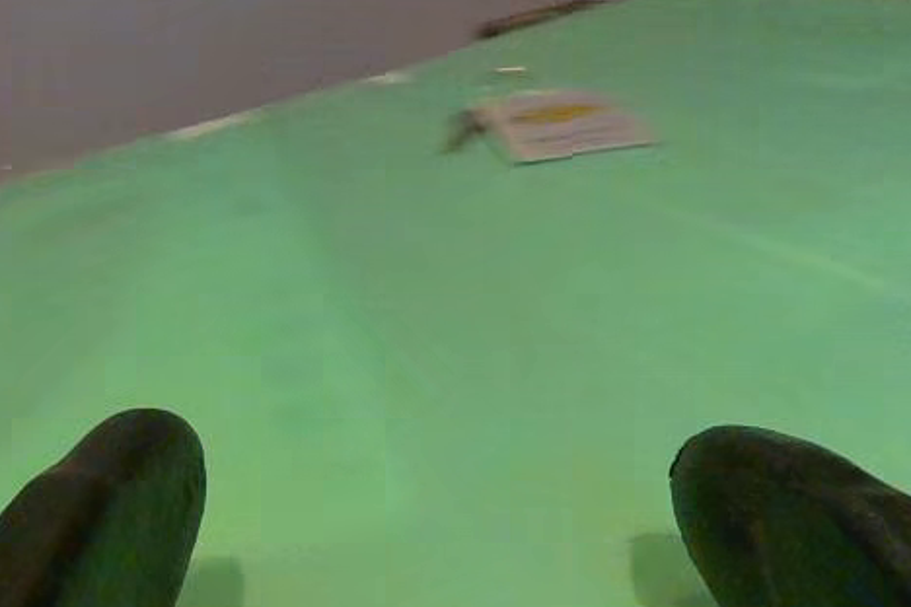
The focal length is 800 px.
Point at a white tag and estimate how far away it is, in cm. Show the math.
Position in the image: (555, 123)
Edge pixels: (494, 132), (627, 114)
Size in pixels = √((627 − 494)² + (132 − 114)²) = 134 px
Real size ≈ 5.6 cm
Distance = focal length × real size / size in pixels = 800 × 5.6 / 134 = 33.4 cm
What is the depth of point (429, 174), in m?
0.309
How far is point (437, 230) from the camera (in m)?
0.265
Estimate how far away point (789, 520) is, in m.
0.079
